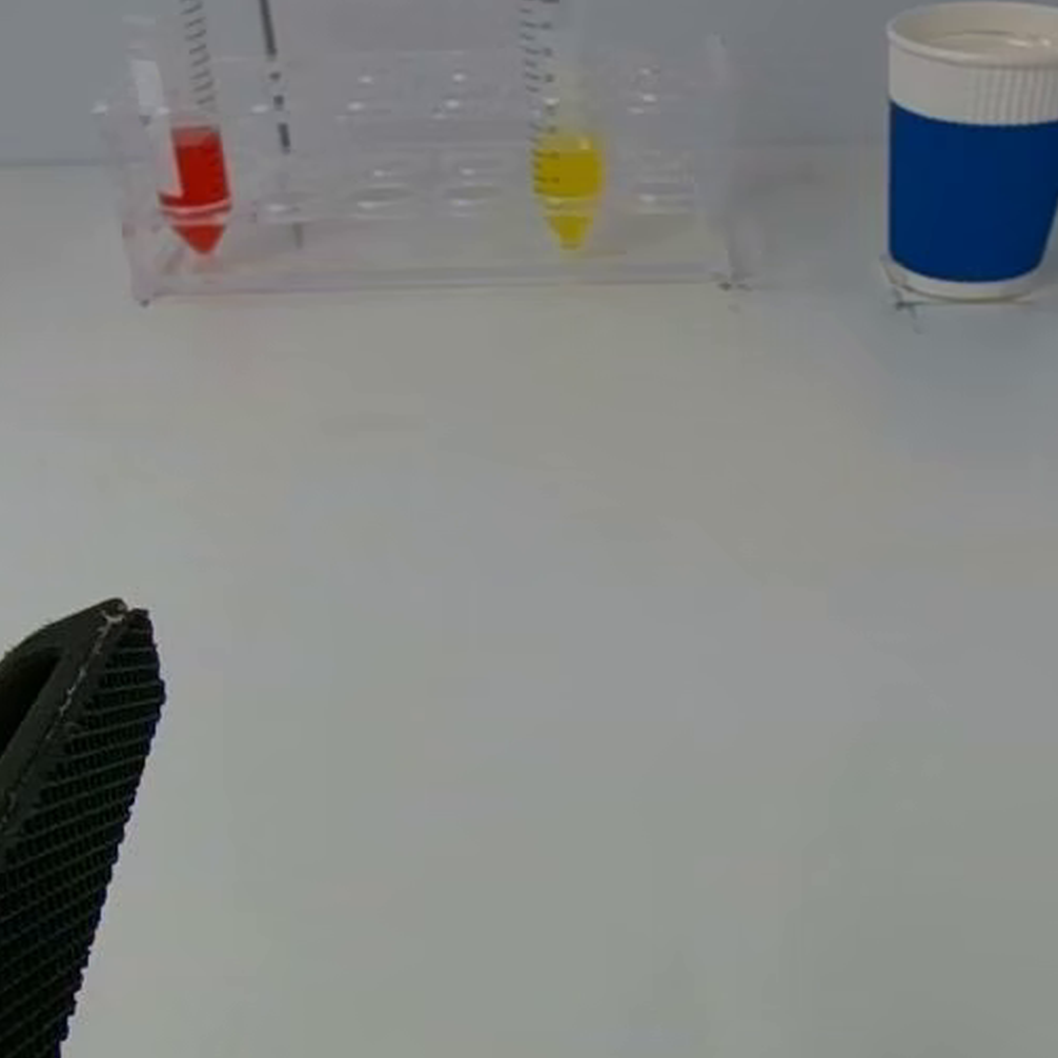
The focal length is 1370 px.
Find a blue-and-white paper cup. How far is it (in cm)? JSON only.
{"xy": [993, 64], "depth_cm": 44.7}
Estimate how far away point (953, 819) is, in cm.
29.9
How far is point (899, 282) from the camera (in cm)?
52.3
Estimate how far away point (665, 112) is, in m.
0.54
